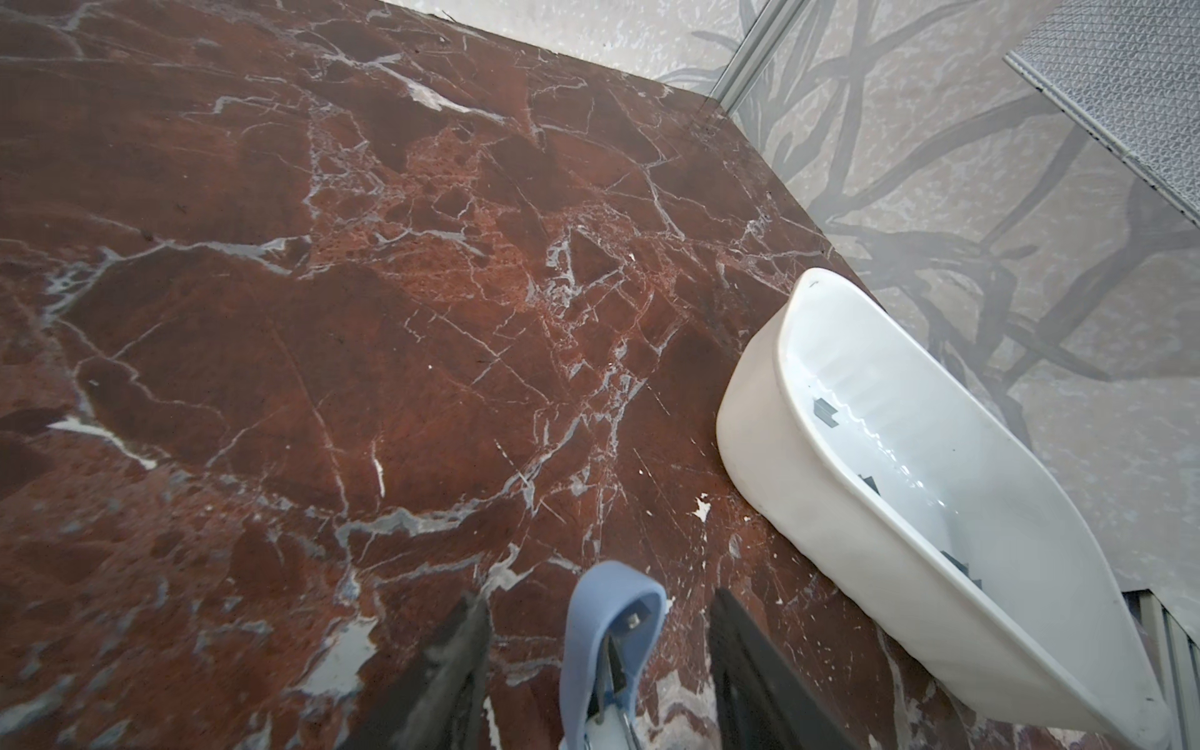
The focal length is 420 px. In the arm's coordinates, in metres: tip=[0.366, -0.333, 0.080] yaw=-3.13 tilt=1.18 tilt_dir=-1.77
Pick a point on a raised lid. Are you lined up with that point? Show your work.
Raised lid: at (610, 624)
Spot straight below the gripper: (503, 654)
Offset right in the image ≈ 0.011 m
Offset up in the image ≈ 0.001 m
Image right, in the arm's axes = (cos(yaw), sin(yaw)) = (cos(-3.13), sin(-3.13)) = (-1.000, -0.012)
Image up, in the arm's axes = (-sin(yaw), cos(yaw)) = (0.012, -1.000)
Move = offset right × image right + offset up × image up = 0.011 × (-1.000, -0.012) + 0.001 × (0.012, -1.000) = (-0.011, -0.001) m
Goal = tip + move = (0.366, -0.333) + (-0.011, -0.001) = (0.355, -0.334) m
Distance to move = √((-0.011)² + (-0.001)²) = 0.011 m
Lined up (within 0.02 m)? 0.011 < 0.02, so yes
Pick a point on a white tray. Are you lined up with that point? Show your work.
White tray: at (766, 416)
Spot straight below the gripper: (503, 654)
Offset right in the image ≈ 0.098 m
Offset up in the image ≈ 0.087 m
Image right, in the arm's axes = (cos(yaw), sin(yaw)) = (cos(-3.13), sin(-3.13)) = (-1.000, -0.012)
Image up, in the arm's axes = (-sin(yaw), cos(yaw)) = (0.012, -1.000)
Move = offset right × image right + offset up × image up = 0.098 × (-1.000, -0.012) + 0.087 × (0.012, -1.000) = (-0.097, -0.088) m
Goal = tip + move = (0.366, -0.333) + (-0.097, -0.088) = (0.269, -0.421) m
Distance to move = √((-0.097)² + (-0.088)²) = 0.131 m
Lined up (within 0.02 m)? 0.131 ≥ 0.02, so no
